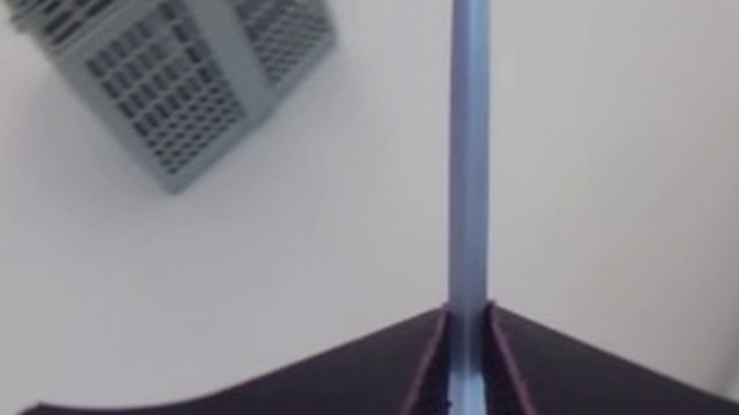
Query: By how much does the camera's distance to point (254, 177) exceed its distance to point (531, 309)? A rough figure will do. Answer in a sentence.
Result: That's about 73 millimetres.
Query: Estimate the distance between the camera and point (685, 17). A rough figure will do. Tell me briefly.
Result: Roughly 325 millimetres from the viewpoint.
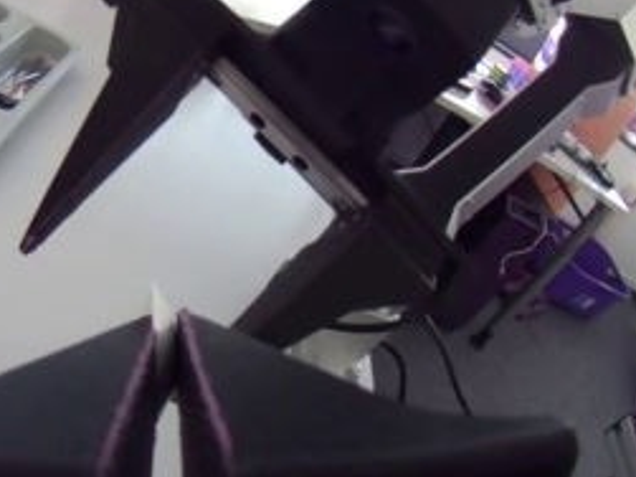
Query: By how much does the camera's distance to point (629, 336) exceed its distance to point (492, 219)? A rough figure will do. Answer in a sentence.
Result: That's about 1275 millimetres.
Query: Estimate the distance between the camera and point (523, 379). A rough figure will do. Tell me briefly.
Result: Roughly 2020 millimetres from the viewpoint.
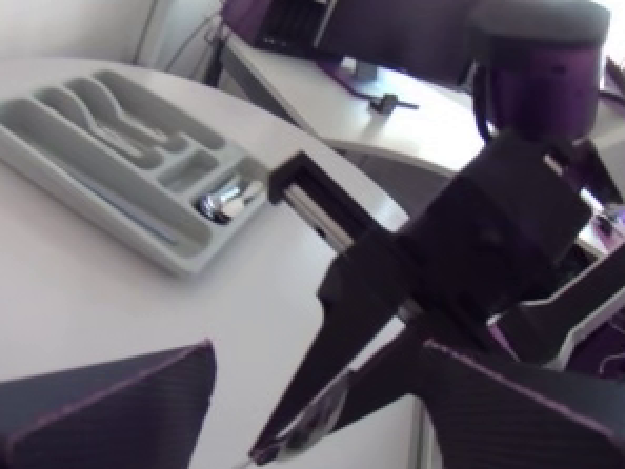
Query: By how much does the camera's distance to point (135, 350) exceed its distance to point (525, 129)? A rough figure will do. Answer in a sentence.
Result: That's about 242 millimetres.
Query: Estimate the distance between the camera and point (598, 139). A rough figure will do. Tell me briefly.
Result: Roughly 191 millimetres from the viewpoint.
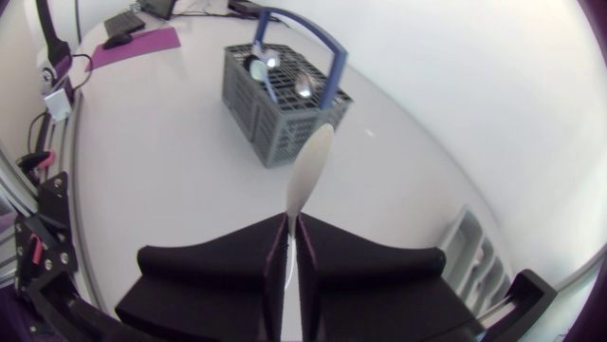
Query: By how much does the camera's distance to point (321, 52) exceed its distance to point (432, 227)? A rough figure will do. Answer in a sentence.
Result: That's about 410 millimetres.
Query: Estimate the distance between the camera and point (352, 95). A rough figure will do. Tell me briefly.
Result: Roughly 610 millimetres from the viewpoint.
